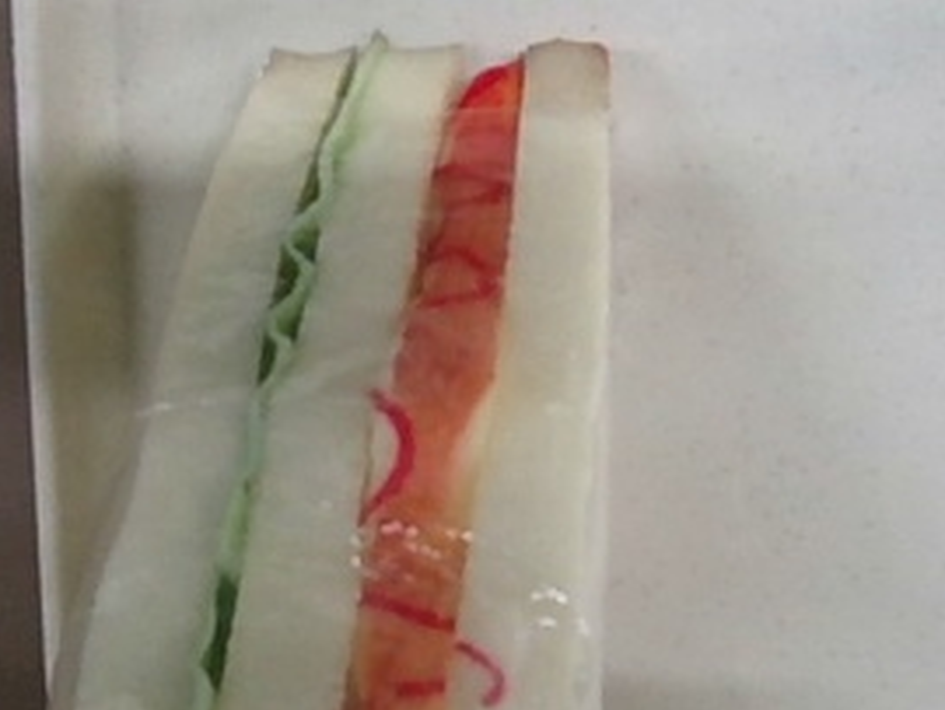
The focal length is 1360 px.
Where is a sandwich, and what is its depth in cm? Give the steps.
Pixel: (379, 666)
Opposite edges: (88, 604), (593, 682)
Span in the image = sqrt((593 - 88)**2 + (682 - 604)**2) = 511 px
True span ~ 5.0 cm
Depth = focal length * true span / span in the image = 1360 * 5.0 / 511 = 13.3 cm
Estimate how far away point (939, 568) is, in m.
0.20
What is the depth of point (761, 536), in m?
0.20
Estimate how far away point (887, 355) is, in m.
0.19
